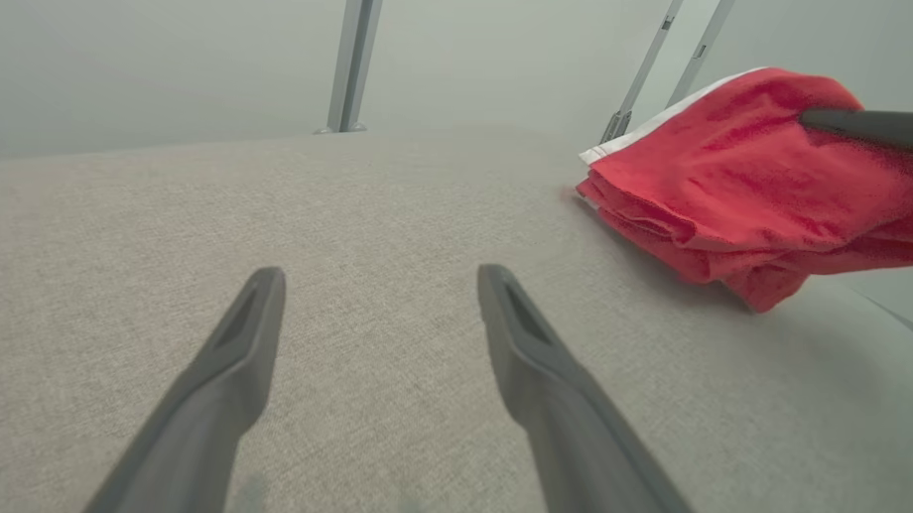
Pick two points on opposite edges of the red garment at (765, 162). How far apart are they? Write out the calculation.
True size ≈ 13.4 cm
Edge pixels: (741, 77), (800, 286)
Size in pixels = √((800 − 741)² + (286 − 77)²) = 217 px
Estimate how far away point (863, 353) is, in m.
0.301
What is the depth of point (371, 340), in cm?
20.0
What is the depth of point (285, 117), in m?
0.701
